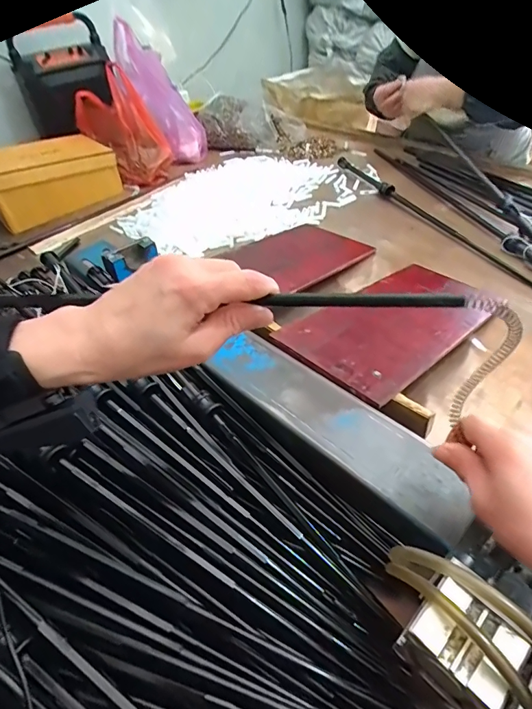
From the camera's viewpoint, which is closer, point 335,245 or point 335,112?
point 335,245

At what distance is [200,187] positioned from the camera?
3.175 feet

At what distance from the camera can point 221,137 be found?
1.122 metres

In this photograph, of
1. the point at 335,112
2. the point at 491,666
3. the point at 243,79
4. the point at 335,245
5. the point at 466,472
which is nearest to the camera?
the point at 491,666

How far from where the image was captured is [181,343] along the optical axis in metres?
0.260

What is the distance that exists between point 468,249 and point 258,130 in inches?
25.87

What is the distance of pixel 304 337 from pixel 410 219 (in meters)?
0.463

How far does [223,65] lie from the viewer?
142.5 centimetres

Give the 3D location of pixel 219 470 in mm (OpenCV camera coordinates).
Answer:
(-48, 122, 438)

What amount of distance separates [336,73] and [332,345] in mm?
1486

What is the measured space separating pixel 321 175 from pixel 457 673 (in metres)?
0.986

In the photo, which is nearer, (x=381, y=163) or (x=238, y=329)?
(x=238, y=329)

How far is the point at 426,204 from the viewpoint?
87.0 cm

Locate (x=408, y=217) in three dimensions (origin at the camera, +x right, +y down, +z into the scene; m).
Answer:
(0.288, -0.276, 0.846)

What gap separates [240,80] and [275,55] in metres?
0.201

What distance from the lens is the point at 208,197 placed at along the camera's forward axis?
3.074 ft

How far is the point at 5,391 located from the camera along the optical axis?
241 mm

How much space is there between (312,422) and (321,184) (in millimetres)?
728

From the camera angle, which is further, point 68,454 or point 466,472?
point 68,454

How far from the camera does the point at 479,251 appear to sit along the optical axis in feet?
2.481

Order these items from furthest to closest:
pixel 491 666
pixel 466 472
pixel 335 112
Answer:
pixel 335 112 → pixel 466 472 → pixel 491 666

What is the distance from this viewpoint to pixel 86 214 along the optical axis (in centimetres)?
96.4

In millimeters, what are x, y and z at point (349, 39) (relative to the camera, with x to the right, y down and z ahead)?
(299, -1120, 1487)
